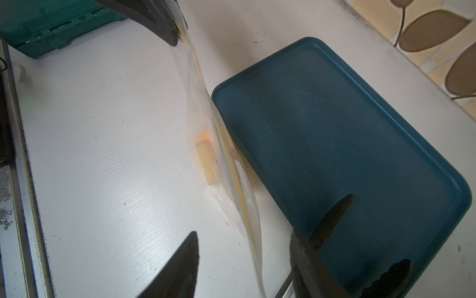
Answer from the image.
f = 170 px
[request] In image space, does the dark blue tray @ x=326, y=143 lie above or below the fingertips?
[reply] Above.
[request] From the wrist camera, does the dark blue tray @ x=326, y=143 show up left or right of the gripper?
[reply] Right.
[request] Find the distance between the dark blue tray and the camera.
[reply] Around 28.1cm.
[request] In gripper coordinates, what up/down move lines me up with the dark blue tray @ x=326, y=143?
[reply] Down by 3.3cm.
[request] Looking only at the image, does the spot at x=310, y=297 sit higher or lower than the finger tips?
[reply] Lower.
